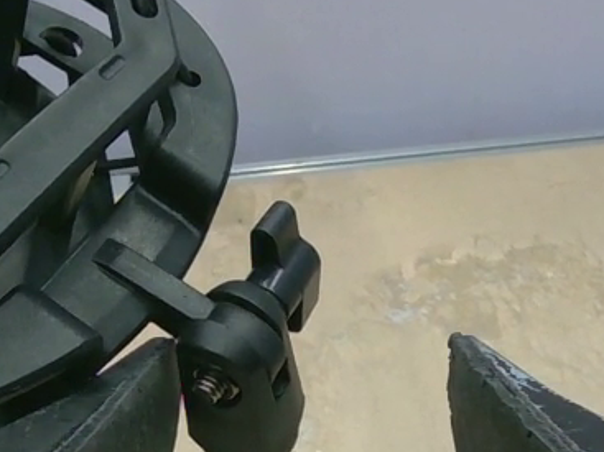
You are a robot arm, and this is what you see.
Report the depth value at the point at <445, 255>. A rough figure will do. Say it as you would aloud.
fifty-one centimetres
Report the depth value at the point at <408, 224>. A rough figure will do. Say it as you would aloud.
fifty-four centimetres
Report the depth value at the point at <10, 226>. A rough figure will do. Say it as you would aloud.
ten centimetres
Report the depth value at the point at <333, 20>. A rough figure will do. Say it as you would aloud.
fifty-seven centimetres
